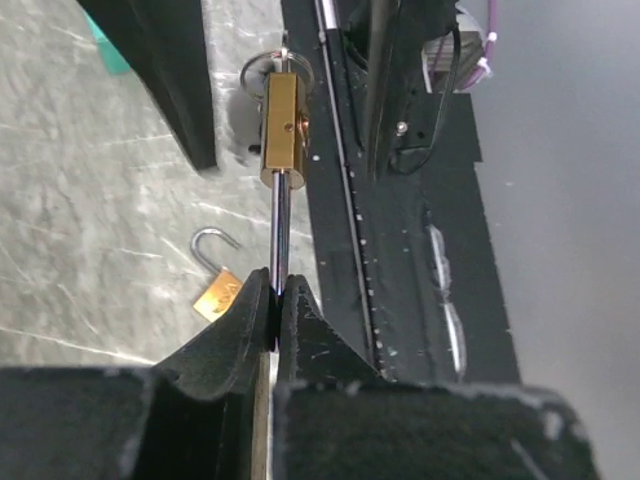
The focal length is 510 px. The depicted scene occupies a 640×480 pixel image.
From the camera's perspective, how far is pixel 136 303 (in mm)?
374

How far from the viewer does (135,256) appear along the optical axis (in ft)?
1.244

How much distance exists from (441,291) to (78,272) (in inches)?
11.19

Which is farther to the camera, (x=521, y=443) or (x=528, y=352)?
(x=528, y=352)

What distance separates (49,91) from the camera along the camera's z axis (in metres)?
0.389

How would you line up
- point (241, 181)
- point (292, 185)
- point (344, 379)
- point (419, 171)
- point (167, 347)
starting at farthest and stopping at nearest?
point (419, 171), point (241, 181), point (167, 347), point (292, 185), point (344, 379)

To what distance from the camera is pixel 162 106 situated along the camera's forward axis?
128mm

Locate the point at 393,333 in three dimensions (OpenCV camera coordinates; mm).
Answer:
(58, 74, 409)

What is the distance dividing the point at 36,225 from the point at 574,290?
0.443 meters

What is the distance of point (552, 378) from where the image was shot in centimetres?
42.7

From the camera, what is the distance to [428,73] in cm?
45.0

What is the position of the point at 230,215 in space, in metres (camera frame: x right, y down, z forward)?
(-0.071, -0.020, 0.400)

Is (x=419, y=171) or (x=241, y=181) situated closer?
(x=241, y=181)

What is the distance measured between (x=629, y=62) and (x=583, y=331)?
278 mm

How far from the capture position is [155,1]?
107 mm

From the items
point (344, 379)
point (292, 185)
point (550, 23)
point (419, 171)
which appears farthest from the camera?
point (550, 23)

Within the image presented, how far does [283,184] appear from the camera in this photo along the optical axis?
0.132 metres

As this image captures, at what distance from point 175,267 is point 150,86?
27.8 centimetres

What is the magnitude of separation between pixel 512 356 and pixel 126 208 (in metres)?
0.333

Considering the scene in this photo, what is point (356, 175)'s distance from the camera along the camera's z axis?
0.427 m

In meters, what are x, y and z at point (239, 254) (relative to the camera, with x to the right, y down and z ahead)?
(-0.063, 0.011, 0.396)

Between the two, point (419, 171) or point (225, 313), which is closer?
point (225, 313)

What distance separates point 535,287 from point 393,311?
0.425 feet
